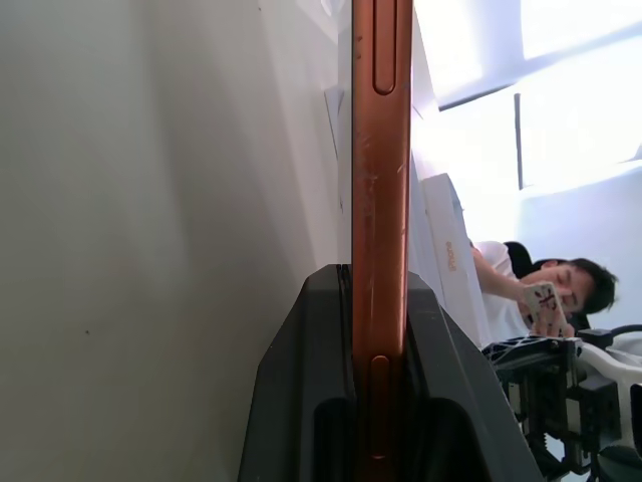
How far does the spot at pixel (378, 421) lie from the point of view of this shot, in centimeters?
6 cm
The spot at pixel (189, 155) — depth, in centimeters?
11 cm
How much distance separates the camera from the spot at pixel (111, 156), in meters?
0.09 m
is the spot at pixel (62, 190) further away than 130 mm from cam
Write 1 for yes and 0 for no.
0
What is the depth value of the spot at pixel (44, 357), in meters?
0.07 m
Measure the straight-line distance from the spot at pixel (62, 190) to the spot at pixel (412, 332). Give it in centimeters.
7 cm
